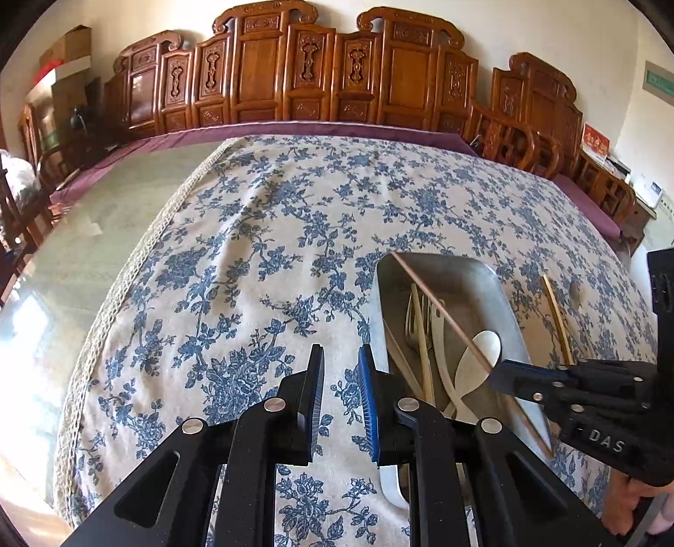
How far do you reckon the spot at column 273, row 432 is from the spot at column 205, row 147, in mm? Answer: Best guess: 694 millimetres.
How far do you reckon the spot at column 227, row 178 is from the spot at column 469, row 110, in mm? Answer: Best guess: 1222 millimetres.
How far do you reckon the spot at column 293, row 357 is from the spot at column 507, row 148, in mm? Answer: Best guess: 1064 millimetres.
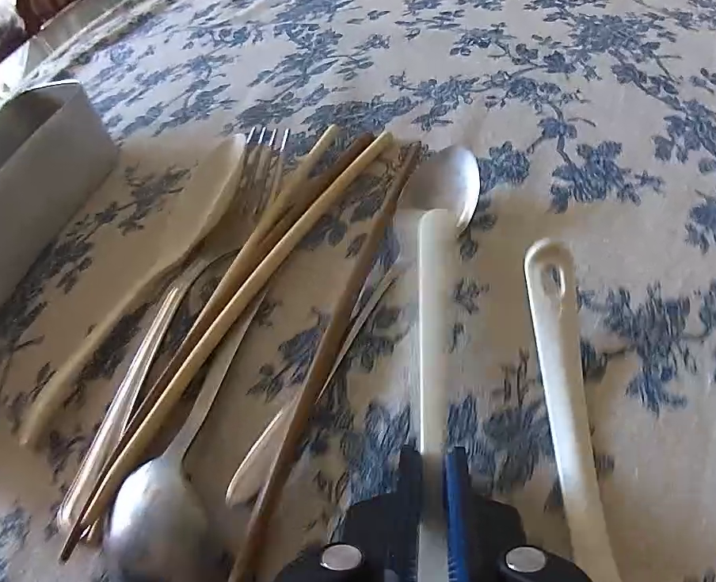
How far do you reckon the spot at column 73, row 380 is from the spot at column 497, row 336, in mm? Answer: Best guess: 164 millimetres.
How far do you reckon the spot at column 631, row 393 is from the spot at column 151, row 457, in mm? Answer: Best guess: 153 millimetres.
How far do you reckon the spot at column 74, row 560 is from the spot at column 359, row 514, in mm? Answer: Best guess: 116 millimetres.
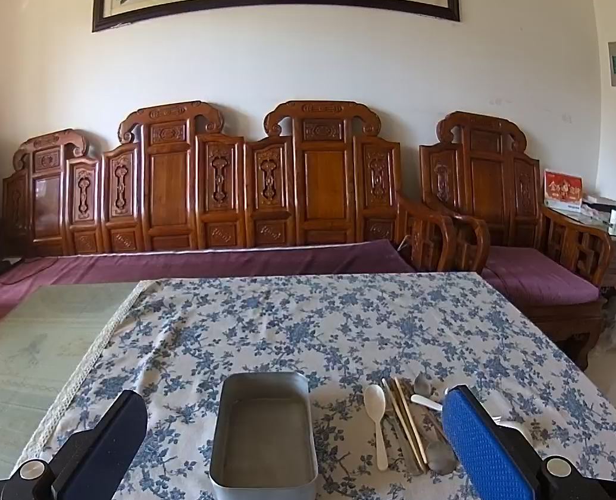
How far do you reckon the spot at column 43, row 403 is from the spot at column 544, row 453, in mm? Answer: Best guess: 813 millimetres.
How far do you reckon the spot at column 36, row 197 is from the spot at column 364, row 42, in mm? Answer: Best guess: 1830 millimetres.
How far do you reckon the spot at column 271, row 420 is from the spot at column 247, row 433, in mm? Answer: Best guess: 41 millimetres.
